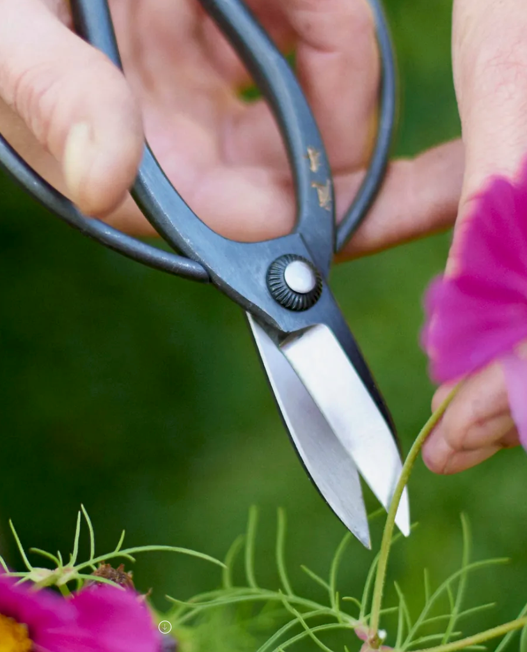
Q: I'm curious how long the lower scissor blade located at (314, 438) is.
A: Roughly 6.1 cm at its longest.
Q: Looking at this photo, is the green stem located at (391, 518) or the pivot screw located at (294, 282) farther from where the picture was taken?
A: Looks like the pivot screw.
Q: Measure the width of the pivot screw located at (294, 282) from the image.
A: Around 1.2 cm across.
